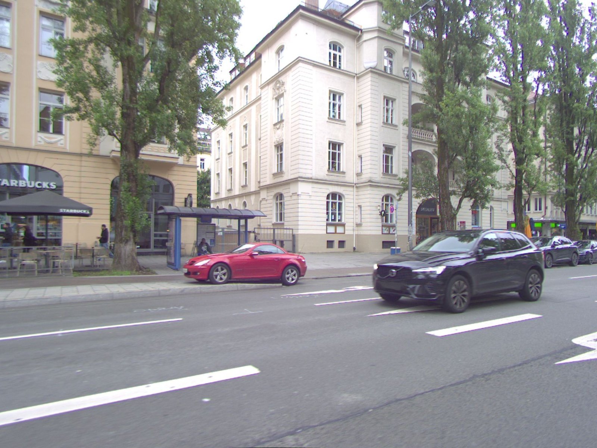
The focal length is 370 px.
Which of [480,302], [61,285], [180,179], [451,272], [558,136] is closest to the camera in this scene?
[451,272]

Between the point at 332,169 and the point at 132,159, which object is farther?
the point at 332,169

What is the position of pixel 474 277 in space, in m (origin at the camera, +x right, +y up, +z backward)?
(3.61, -1.05, -7.78)

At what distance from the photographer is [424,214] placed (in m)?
33.5

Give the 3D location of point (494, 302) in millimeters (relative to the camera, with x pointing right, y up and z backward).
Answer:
(4260, -1635, -8241)

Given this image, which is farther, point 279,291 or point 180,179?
point 180,179

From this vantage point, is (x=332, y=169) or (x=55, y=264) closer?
(x=55, y=264)

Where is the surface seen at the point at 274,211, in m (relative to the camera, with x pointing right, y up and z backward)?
(-2.11, 0.99, -31.03)

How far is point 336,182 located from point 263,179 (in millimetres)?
6493

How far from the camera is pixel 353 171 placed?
101 feet

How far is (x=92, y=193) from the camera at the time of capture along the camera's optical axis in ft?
65.4

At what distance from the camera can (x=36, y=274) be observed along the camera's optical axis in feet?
36.5

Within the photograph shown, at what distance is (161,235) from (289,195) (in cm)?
1028

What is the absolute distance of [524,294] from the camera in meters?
9.40

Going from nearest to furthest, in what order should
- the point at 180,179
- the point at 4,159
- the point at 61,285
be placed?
the point at 61,285 → the point at 4,159 → the point at 180,179

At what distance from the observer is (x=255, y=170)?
35.8 meters

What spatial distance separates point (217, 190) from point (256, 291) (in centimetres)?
3460

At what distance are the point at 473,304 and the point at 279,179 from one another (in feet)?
74.8

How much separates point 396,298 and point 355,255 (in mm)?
15225

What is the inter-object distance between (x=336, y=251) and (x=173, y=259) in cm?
1390

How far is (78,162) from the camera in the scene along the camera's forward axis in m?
19.6

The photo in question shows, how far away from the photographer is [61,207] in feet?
40.9

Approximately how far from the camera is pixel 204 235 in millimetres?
17206
